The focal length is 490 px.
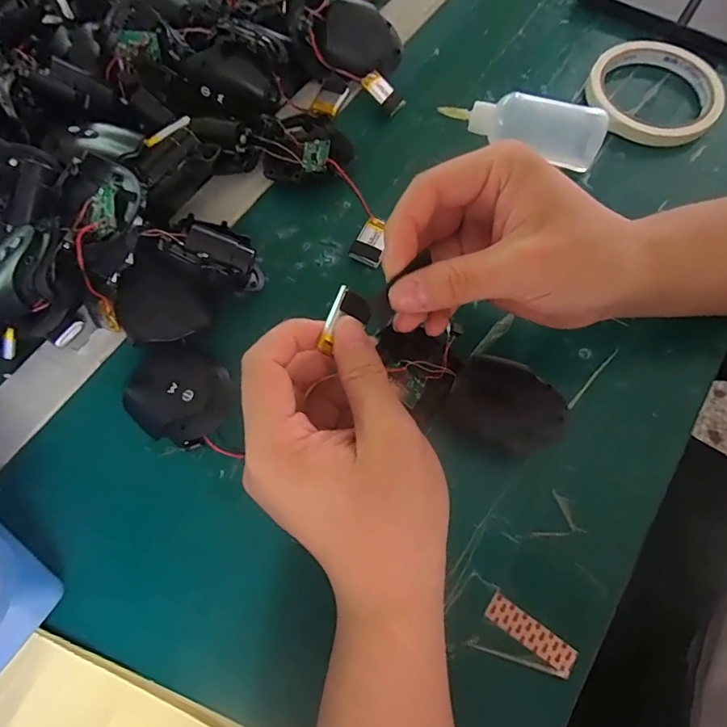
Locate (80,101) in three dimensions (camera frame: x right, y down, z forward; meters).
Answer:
(-0.183, -0.169, 0.315)

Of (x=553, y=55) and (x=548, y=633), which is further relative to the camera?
(x=553, y=55)

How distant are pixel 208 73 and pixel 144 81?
44 millimetres

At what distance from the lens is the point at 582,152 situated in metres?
0.327

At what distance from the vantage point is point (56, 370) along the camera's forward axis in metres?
0.286

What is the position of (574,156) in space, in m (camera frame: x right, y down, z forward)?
(0.142, -0.139, 0.328)

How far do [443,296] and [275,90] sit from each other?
24.9 cm

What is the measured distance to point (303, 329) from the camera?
0.213 meters

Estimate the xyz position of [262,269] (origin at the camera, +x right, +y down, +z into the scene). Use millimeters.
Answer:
(-63, -59, 307)

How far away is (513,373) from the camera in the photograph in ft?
0.862

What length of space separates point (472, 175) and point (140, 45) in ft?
0.920

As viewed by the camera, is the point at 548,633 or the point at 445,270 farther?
the point at 548,633

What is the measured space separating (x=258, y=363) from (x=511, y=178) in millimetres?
132

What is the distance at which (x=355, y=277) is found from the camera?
0.311m

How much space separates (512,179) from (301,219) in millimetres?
159

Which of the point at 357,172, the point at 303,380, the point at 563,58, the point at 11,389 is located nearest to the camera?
the point at 303,380

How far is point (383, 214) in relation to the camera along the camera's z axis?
1.079 ft

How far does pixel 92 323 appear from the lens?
292 mm

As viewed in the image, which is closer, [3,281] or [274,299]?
[3,281]

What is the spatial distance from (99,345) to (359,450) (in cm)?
19.0

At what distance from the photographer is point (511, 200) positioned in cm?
20.7

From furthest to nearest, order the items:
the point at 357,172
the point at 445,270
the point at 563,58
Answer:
1. the point at 563,58
2. the point at 357,172
3. the point at 445,270

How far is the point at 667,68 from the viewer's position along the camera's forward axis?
382 mm
